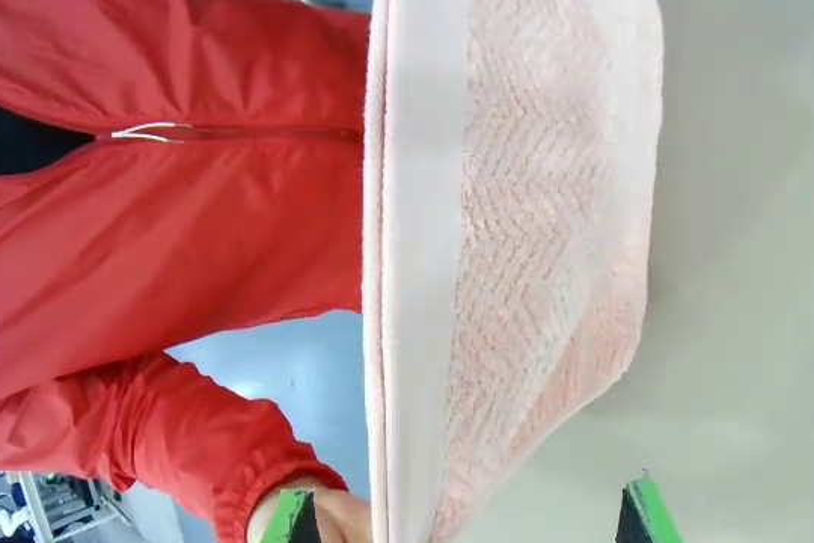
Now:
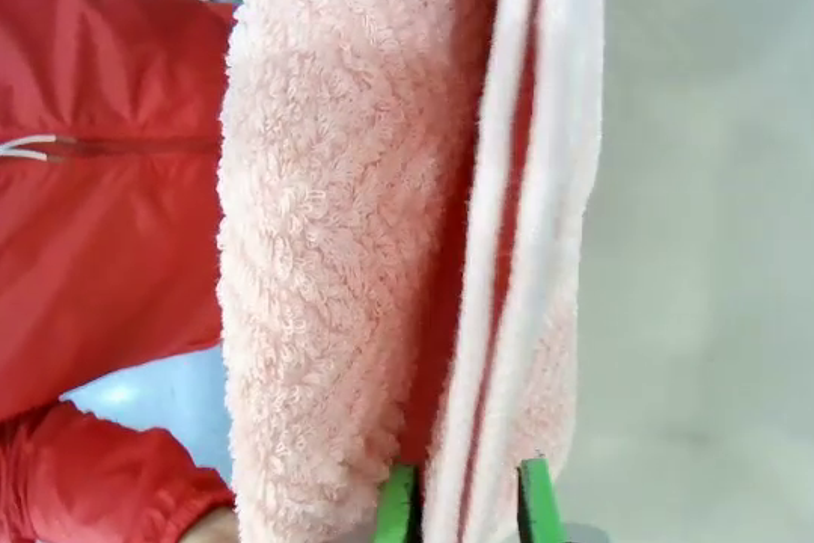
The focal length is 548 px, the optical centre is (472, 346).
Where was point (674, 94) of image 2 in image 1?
[719, 87]
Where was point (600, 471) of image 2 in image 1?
[666, 443]
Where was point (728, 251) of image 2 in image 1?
[777, 232]
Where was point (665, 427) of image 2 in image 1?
[725, 402]
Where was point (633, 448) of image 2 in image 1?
[696, 422]
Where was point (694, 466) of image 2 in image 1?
[753, 440]
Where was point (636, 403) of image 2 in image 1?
[698, 378]
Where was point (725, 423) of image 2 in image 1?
[782, 398]
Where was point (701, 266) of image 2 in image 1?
[753, 247]
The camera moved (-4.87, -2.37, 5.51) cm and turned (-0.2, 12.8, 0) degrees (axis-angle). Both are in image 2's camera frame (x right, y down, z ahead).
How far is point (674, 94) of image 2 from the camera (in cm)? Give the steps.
Match in image 1: (719, 87)
Lens distortion: too large to triangulate
Depth by eye ~ 42.9 cm
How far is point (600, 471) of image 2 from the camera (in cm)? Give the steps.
Match in image 1: (666, 443)
Lens distortion: too large to triangulate
Depth by eye ~ 52.5 cm
